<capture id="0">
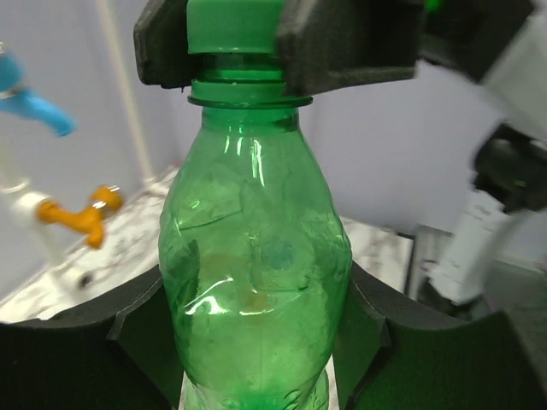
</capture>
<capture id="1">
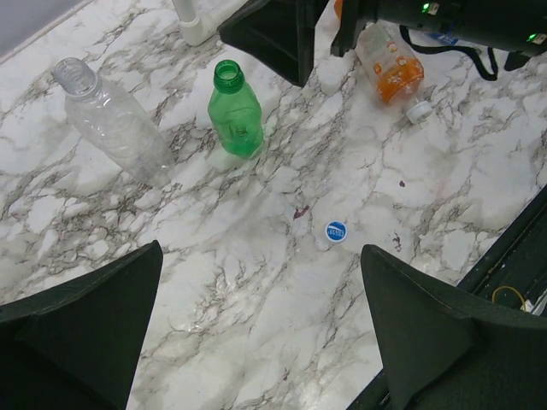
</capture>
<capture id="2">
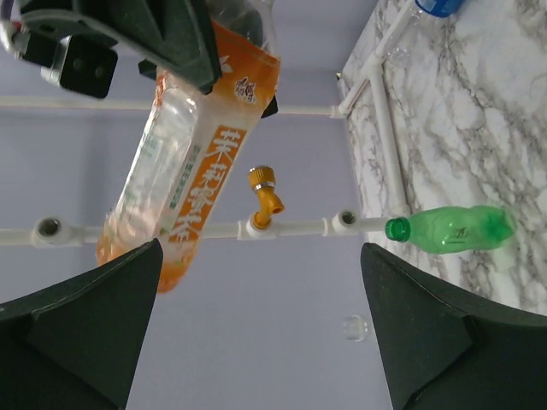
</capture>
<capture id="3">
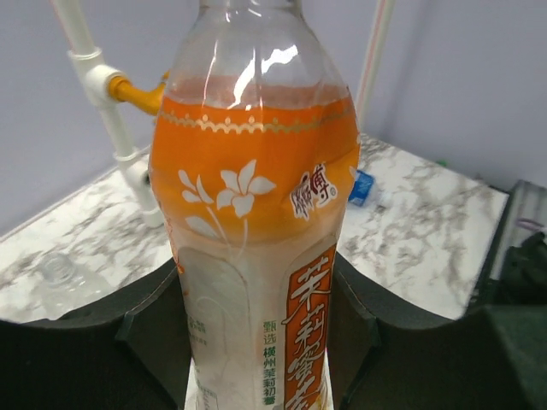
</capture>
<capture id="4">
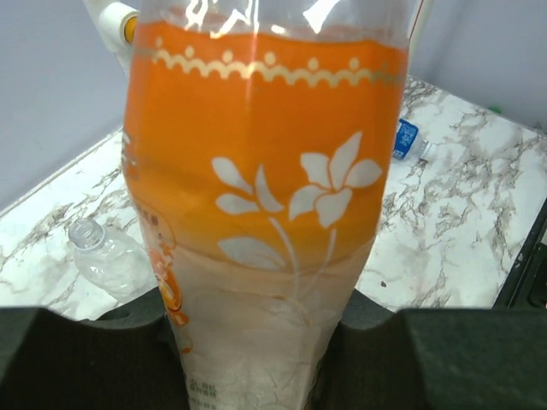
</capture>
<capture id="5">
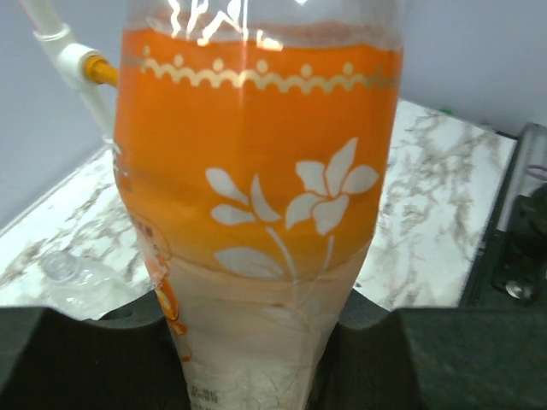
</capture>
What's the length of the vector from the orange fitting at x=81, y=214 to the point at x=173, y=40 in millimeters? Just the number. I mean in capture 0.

398

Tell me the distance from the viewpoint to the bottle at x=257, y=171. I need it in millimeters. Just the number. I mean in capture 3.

77

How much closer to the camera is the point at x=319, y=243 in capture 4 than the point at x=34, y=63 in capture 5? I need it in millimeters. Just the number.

464

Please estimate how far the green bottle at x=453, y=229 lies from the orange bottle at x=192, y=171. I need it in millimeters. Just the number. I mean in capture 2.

338

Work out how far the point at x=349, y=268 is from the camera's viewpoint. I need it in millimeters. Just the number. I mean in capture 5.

67

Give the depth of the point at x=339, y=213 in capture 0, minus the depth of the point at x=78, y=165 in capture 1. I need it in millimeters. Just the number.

476

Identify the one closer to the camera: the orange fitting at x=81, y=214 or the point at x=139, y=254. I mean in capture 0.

orange fitting at x=81, y=214

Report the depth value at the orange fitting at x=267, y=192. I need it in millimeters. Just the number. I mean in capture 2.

468

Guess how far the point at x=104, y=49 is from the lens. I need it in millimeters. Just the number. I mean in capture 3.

604

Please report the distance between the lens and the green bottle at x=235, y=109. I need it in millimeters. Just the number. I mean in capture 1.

363

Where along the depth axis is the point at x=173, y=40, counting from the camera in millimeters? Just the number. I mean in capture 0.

77

